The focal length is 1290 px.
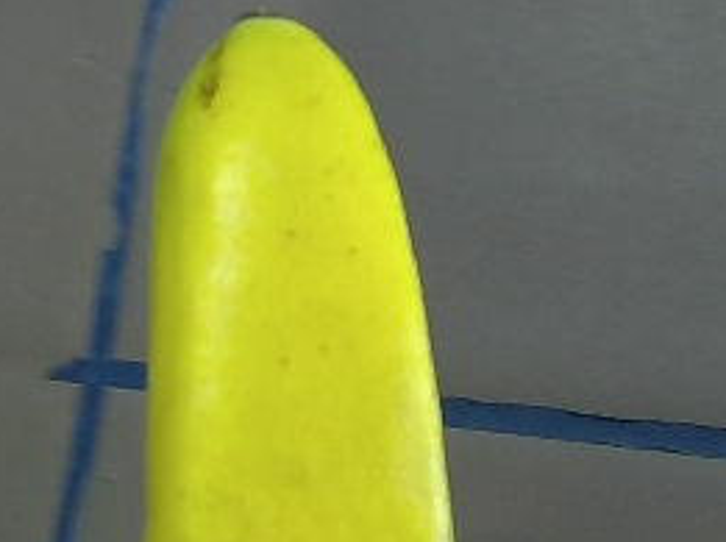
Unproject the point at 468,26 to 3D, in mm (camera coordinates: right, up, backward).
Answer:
(36, 85, -470)

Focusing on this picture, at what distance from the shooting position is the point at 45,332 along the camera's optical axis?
45.7cm

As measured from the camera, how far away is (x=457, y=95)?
18.24 inches

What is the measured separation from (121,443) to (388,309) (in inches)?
12.55

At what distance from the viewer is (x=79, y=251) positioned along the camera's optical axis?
464 millimetres

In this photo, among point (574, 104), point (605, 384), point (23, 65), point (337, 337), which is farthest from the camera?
point (23, 65)

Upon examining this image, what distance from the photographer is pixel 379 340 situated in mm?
137

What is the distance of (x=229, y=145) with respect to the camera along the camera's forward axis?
0.15 m

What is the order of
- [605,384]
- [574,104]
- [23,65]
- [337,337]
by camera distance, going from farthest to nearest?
1. [23,65]
2. [574,104]
3. [605,384]
4. [337,337]

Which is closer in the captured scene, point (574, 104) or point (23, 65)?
point (574, 104)

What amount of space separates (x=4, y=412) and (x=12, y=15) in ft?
0.52

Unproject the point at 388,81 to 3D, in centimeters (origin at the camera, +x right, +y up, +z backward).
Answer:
(0.8, 6.6, -46.8)

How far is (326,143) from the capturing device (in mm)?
150

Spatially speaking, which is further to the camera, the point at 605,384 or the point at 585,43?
the point at 585,43

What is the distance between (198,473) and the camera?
5.15 inches

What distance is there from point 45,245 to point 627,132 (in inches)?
8.11

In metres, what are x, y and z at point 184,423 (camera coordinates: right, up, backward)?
(-0.019, -0.016, -0.134)

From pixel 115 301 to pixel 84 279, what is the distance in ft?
0.05

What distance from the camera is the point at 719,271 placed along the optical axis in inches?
17.11

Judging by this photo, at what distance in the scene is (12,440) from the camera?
0.45m

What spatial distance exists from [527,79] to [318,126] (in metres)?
0.32

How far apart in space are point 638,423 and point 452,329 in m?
0.07
